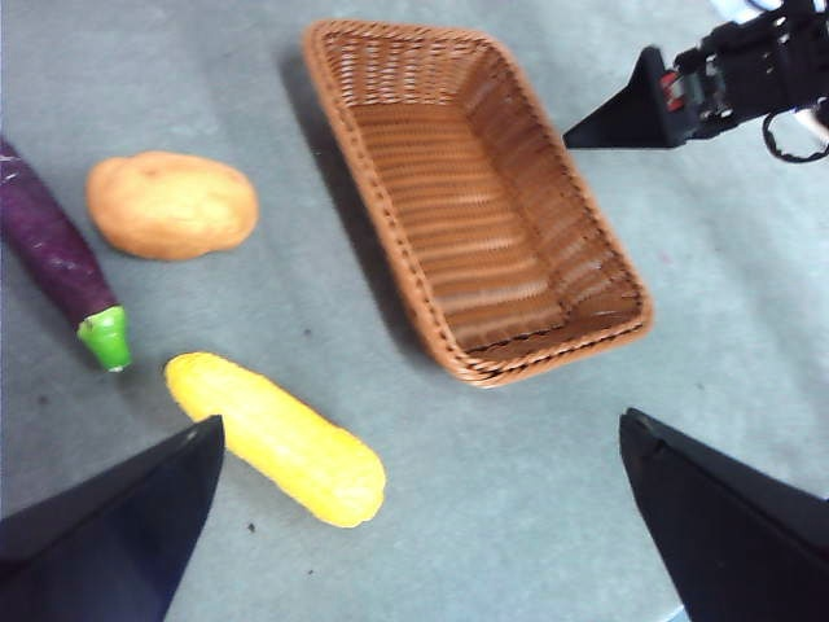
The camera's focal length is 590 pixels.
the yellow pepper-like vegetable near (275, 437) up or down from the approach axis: down
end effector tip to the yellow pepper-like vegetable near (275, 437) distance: 19.0 centimetres
